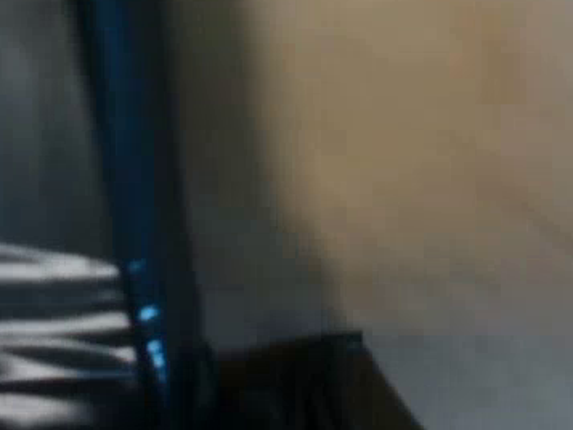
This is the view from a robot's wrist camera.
Find the real distance, not the image one, between pixel (180, 143) and the dark handle at (29, 198).
A) 83mm
B) 43mm
C) 11mm
D) 22mm
D)
Could you estimate how far the dark handle at (29, 198) is from the camera?
A) 46mm
B) 24mm
C) 90mm
D) 12mm
C)
From the camera, how far is pixel (73, 79)?
A) 43mm
B) 88mm
C) 11mm
D) 21mm
B)
